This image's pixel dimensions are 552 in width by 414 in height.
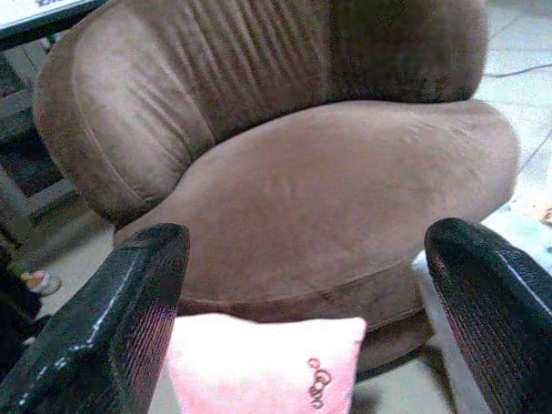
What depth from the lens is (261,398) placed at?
1.482 feet

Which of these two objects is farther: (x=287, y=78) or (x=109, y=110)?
(x=287, y=78)

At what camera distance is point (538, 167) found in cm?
106.0

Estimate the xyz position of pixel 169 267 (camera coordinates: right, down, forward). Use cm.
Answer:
(-2.4, 1.4, 8.5)

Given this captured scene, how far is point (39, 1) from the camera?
42.69 inches

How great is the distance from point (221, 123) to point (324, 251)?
0.47 meters

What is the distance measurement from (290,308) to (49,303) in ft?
3.23

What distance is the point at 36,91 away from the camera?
64.3 cm

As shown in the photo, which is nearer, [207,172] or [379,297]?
[379,297]

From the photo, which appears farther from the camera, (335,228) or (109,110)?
(109,110)

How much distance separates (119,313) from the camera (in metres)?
0.06

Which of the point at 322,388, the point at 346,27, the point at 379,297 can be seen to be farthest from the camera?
the point at 346,27

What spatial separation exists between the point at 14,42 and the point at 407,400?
1.06m

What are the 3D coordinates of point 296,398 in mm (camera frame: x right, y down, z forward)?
(24, 229, 446)

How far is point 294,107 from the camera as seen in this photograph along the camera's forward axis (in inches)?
34.97

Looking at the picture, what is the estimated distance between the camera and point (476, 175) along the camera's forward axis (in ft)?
1.81

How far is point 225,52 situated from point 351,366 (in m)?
0.67

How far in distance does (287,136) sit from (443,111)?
0.30m

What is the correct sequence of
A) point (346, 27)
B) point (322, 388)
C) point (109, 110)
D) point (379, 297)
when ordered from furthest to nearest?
point (346, 27), point (109, 110), point (379, 297), point (322, 388)

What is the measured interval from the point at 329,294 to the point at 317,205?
5.12 inches

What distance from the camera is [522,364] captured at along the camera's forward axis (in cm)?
6.4

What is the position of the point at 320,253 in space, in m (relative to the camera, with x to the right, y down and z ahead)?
(0.060, 0.063, 0.505)

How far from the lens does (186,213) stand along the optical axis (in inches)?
25.22
